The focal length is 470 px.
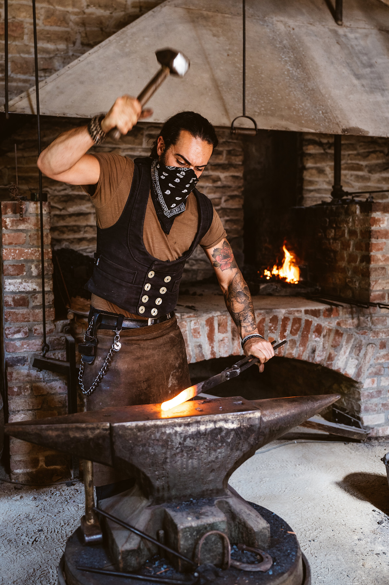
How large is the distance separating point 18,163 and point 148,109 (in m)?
2.36

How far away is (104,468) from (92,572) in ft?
2.19

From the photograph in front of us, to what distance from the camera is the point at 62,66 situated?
358cm

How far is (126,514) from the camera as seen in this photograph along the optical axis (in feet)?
3.96

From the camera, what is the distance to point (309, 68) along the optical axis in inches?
116

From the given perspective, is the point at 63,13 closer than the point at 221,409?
No

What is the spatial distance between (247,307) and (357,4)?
2.65 metres

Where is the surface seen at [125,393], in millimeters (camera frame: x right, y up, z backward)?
(-264, -388, -1801)

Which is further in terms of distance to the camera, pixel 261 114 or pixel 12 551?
pixel 261 114

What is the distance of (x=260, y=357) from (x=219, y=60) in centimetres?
193

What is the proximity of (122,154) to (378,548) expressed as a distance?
312 centimetres

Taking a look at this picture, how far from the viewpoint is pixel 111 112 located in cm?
135

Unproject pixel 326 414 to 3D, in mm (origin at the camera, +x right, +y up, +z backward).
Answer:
(987, -914, -3520)

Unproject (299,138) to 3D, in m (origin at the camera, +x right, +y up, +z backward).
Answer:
(0.88, 1.29, -3.94)

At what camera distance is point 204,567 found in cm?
107

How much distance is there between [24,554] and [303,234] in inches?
111

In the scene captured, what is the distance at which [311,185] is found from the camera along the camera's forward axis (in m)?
3.95

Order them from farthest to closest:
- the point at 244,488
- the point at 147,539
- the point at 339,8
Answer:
1. the point at 339,8
2. the point at 244,488
3. the point at 147,539

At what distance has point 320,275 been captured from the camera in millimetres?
3600

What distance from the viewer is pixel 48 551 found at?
2.14 m

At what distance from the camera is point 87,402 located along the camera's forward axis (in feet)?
5.98

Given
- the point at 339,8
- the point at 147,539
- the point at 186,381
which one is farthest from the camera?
the point at 339,8

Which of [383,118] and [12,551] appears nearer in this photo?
[12,551]
